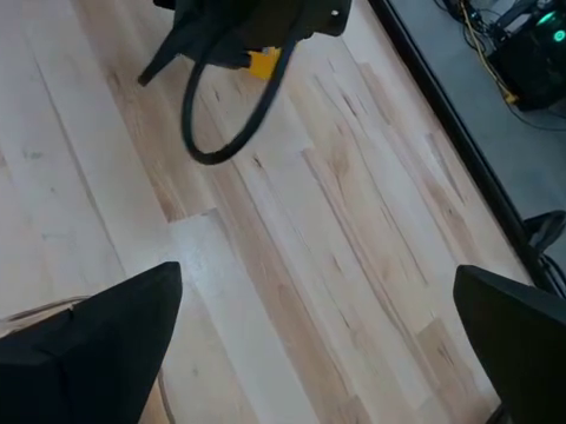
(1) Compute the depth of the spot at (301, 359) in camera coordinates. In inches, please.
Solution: The spot at (301, 359) is at a depth of 12.4 inches.
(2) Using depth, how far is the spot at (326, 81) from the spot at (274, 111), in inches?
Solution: The vector from the spot at (326, 81) to the spot at (274, 111) has a length of 3.7 inches.
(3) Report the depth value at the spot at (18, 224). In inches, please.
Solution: From the viewpoint of this photo, the spot at (18, 224) is 10.1 inches away.
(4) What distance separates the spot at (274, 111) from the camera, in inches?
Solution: The spot at (274, 111) lies at roughly 15.8 inches from the camera.
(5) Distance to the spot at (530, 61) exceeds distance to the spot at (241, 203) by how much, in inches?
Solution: The spot at (530, 61) is more remote from the camera than the spot at (241, 203) by 83.8 inches.
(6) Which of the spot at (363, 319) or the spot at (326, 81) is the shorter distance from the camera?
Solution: For the spot at (363, 319) versus the spot at (326, 81), closer to the camera is the spot at (363, 319).
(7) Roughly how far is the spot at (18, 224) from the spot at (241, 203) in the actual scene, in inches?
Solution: Going straight from the spot at (18, 224) to the spot at (241, 203) covers 6.5 inches.
